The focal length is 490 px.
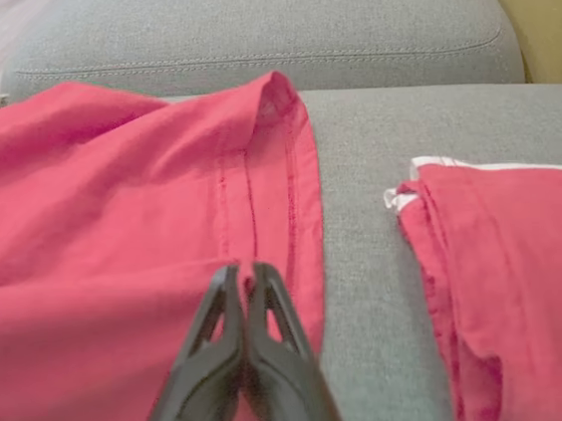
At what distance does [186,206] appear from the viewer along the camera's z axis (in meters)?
0.224

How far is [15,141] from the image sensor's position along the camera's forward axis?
24.8cm

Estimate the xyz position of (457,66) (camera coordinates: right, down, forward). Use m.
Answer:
(0.159, -0.130, 0.466)

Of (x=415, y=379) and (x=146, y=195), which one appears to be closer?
(x=415, y=379)

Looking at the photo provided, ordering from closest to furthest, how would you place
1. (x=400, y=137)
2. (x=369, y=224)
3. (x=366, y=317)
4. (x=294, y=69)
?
(x=366, y=317) → (x=369, y=224) → (x=400, y=137) → (x=294, y=69)

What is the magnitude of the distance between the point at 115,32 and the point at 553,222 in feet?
1.514

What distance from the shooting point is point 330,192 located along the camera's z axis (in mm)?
244

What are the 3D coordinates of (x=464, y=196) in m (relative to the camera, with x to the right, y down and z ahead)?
(0.064, -0.005, 0.180)

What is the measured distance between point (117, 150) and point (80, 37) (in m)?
0.328

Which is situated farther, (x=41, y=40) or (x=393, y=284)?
(x=41, y=40)

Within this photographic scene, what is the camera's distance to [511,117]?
303 millimetres

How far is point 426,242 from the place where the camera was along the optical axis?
0.172 m

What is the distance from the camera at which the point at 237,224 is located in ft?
0.700

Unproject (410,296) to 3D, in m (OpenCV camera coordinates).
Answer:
(0.050, 0.034, 0.194)

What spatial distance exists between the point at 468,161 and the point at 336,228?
0.089 meters

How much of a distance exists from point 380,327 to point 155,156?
0.456 feet

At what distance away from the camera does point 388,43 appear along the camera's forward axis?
0.464m

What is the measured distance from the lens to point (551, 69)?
478 mm

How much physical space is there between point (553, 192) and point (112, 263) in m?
0.171

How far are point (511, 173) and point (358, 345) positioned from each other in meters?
0.095

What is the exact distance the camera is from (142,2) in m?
0.530

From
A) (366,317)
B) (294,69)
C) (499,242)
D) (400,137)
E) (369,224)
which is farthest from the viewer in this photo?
(294,69)

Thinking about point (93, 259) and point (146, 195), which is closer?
point (93, 259)
